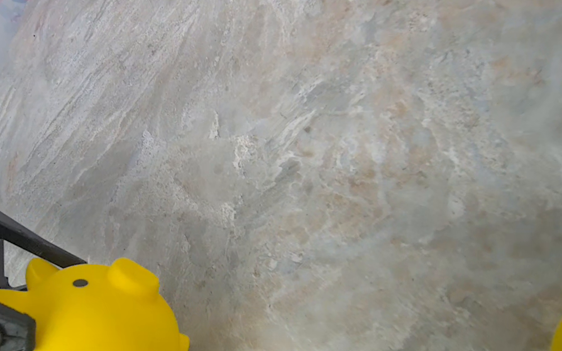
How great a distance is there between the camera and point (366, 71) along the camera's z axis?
10.87 inches

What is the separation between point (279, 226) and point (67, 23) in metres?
0.459

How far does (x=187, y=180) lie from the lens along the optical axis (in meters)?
0.301

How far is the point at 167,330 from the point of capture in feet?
0.583

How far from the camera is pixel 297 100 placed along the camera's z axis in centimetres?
28.9

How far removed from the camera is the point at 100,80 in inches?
16.25

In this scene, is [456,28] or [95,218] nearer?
[456,28]

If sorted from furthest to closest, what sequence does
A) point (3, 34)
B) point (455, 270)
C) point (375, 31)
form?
1. point (3, 34)
2. point (375, 31)
3. point (455, 270)

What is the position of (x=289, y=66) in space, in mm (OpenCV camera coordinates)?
(3, -76, 305)

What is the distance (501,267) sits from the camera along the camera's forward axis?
20.2cm

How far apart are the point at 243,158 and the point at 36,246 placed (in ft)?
0.509

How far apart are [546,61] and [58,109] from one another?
45.8cm

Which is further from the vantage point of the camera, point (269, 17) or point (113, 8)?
point (113, 8)

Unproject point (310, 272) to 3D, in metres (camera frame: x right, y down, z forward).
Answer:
(0.016, 0.057, 0.234)

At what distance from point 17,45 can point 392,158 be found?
0.620m

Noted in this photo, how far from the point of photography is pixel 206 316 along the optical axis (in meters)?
0.246

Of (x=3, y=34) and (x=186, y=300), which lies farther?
(x=3, y=34)

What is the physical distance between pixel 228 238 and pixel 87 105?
25.9cm

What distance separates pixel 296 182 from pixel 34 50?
0.499 metres

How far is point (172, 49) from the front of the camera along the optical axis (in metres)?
0.374

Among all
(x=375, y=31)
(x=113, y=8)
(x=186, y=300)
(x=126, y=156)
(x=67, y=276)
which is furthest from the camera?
(x=113, y=8)

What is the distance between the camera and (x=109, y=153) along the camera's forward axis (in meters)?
0.356

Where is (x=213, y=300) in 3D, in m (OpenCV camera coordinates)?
(-0.048, 0.081, 0.250)
